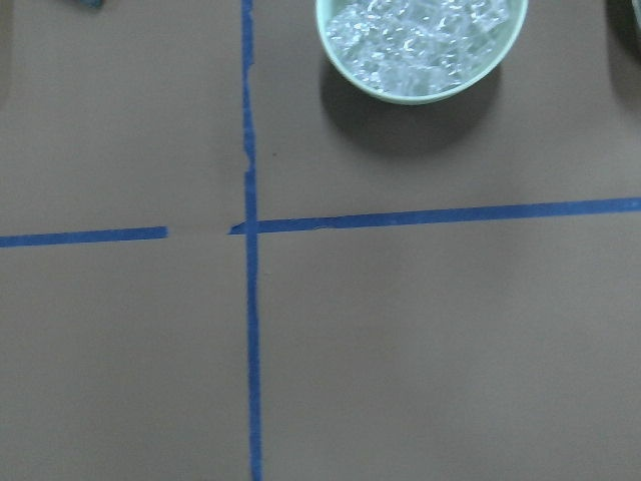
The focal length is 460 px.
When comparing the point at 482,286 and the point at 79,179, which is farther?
the point at 79,179

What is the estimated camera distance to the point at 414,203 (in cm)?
35.5

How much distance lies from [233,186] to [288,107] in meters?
0.078

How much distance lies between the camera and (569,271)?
0.338 meters

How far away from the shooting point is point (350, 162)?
14.29 inches

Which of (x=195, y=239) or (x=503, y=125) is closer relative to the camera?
(x=503, y=125)

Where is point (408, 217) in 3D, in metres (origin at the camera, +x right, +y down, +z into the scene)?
(0.066, -0.016, 0.355)

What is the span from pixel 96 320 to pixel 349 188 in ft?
0.788

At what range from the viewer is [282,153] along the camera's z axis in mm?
371

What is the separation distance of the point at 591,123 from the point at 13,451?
54.2 centimetres

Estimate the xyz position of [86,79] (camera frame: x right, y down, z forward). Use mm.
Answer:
(-203, -138, 399)

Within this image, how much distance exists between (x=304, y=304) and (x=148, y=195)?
0.524 ft

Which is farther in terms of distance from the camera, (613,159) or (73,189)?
(73,189)

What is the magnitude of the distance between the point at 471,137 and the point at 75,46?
1.127 feet

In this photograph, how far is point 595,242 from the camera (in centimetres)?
33.6

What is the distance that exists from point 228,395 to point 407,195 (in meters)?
0.213

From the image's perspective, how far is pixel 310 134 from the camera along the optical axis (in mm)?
368

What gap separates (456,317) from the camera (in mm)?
349

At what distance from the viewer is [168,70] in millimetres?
388

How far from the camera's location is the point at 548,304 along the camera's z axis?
1.114ft

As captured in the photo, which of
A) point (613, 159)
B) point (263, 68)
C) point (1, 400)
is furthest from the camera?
point (1, 400)

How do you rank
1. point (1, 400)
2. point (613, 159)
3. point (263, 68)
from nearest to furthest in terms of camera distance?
1. point (613, 159)
2. point (263, 68)
3. point (1, 400)

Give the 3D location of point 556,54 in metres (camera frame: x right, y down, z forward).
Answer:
(0.174, -0.137, 0.343)
